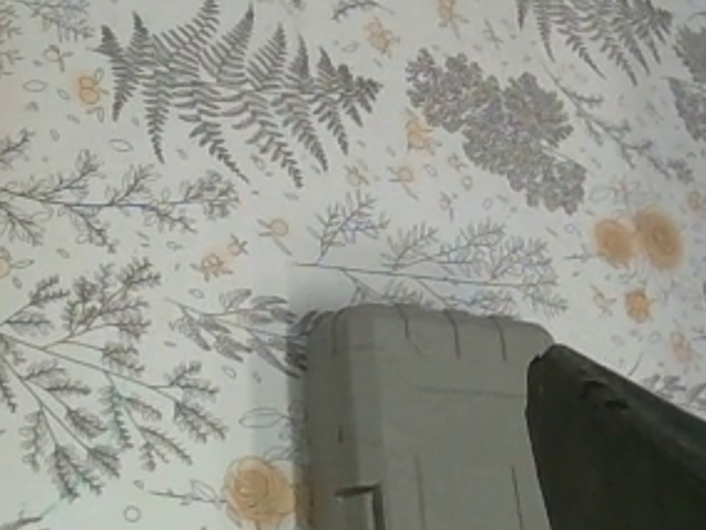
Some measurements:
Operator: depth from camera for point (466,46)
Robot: 569 mm
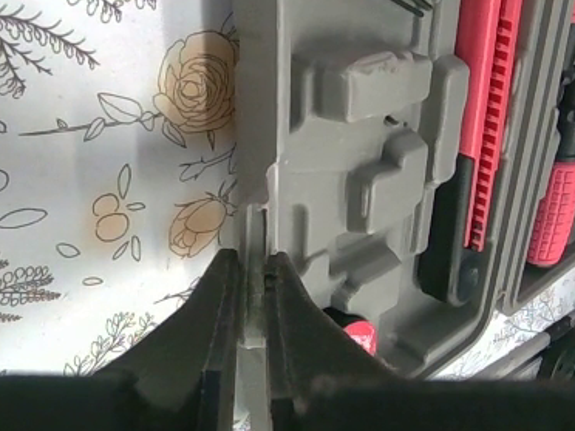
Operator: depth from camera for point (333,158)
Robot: 174 mm
